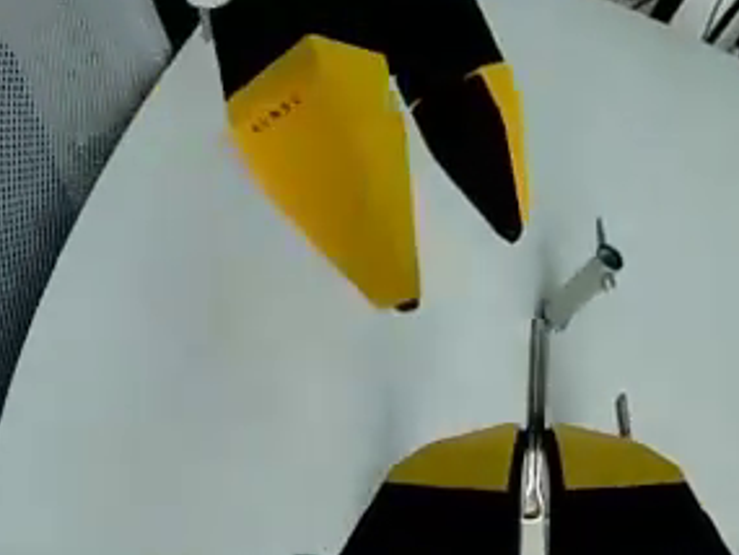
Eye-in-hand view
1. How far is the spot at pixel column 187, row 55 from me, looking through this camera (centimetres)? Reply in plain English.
The camera is separated from the spot at pixel column 187, row 55 by 31.6 cm.
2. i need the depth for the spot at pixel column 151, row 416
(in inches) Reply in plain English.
Measured from the camera, the spot at pixel column 151, row 416 is 8.5 in away.
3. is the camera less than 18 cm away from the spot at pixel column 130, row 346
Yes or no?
no
